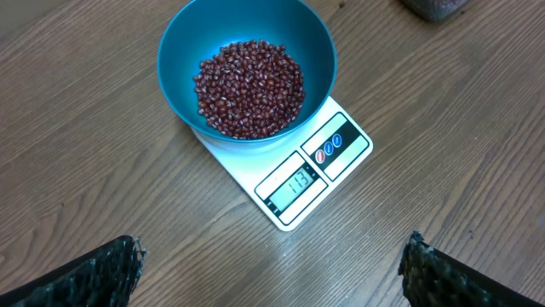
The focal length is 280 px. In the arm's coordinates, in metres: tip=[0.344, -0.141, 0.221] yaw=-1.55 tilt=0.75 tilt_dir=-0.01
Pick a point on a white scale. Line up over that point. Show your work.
White scale: at (288, 170)
Spot straight below the gripper: (266, 242)
Offset right in the picture ≈ 0.024 m
Offset up in the picture ≈ 0.078 m
Picture right, in the arm's axes = (cos(yaw), sin(yaw)) = (cos(-1.55), sin(-1.55)) = (0.021, -1.000)
Picture up, in the arm's axes = (-sin(yaw), cos(yaw)) = (1.000, 0.021)
Move = offset right × picture right + offset up × picture up = 0.024 × (0.021, -1.000) + 0.078 × (1.000, 0.021) = (0.079, -0.022) m
New position = tip + move = (0.344, -0.141) + (0.079, -0.022) = (0.423, -0.163) m
Distance to move = √(0.079² + (-0.022)²) = 0.082 m
Lined up already (within 0.02 m)? 0.082 ≥ 0.02, so no
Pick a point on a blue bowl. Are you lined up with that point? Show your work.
Blue bowl: at (213, 24)
Spot straight below the gripper: (266, 242)
Offset right in the picture ≈ -0.062 m
Offset up in the picture ≈ 0.225 m
Picture right, in the arm's axes = (cos(yaw), sin(yaw)) = (cos(-1.55), sin(-1.55)) = (0.021, -1.000)
Picture up, in the arm's axes = (-sin(yaw), cos(yaw)) = (1.000, 0.021)
Move = offset right × picture right + offset up × picture up = -0.062 × (0.021, -1.000) + 0.225 × (1.000, 0.021) = (0.224, 0.067) m
New position = tip + move = (0.344, -0.141) + (0.224, 0.067) = (0.568, -0.074) m
Distance to move = √(0.224² + 0.067²) = 0.234 m
Lined up (within 0.02 m)? 0.234 ≥ 0.02, so no
